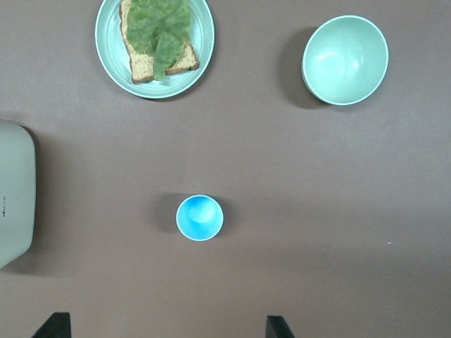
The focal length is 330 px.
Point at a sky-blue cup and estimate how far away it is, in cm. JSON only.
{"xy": [199, 215], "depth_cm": 62.1}
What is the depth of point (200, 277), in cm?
65.4
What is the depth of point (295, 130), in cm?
59.8
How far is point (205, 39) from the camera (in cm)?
55.9
